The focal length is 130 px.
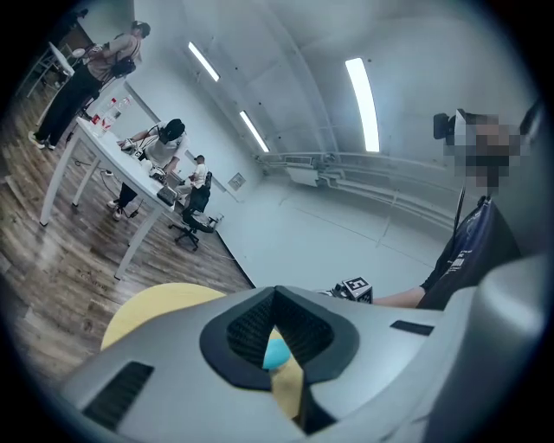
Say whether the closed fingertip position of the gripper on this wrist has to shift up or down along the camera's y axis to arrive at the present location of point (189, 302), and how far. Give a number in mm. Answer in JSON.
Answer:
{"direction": "down", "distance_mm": 265}

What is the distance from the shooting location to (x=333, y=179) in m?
3.37

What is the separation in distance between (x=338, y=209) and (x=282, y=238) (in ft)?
6.06

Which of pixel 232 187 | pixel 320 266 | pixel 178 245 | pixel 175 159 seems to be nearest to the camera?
pixel 175 159

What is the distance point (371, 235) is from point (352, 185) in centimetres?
129.8

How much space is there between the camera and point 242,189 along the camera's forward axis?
6230mm

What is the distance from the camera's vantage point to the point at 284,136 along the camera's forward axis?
13.837 ft

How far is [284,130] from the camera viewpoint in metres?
3.99

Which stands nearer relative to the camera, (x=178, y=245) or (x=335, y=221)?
(x=178, y=245)

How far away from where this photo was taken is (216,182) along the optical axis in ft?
17.78

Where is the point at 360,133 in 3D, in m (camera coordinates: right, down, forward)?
(2.023, -2.111, 2.538)

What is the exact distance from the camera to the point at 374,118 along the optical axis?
1435mm

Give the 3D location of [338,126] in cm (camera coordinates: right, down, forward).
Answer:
(156.9, -239.4, 275.8)

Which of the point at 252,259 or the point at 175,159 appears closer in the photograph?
the point at 175,159

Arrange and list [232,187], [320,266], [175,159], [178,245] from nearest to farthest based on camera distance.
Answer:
[175,159] → [178,245] → [320,266] → [232,187]

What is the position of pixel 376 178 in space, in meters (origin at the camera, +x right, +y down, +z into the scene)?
(2.829, -1.185, 3.150)

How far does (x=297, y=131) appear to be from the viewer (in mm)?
3697

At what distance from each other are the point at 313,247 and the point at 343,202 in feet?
5.29

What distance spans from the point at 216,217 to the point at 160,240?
4.09m

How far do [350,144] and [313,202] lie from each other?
2018 millimetres

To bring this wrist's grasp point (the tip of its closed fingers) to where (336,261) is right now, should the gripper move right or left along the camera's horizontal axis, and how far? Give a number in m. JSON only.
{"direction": "right", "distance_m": 1.361}

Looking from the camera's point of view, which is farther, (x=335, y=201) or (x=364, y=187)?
(x=335, y=201)

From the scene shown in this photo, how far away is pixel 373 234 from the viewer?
2.70 m

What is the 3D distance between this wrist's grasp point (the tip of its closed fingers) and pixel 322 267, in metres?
3.18

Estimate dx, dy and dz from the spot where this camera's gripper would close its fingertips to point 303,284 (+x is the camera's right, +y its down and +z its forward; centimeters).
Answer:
(60.2, 148.4, 277.9)

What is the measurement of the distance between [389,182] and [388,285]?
2.66 meters

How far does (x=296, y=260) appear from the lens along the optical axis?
3.34 m
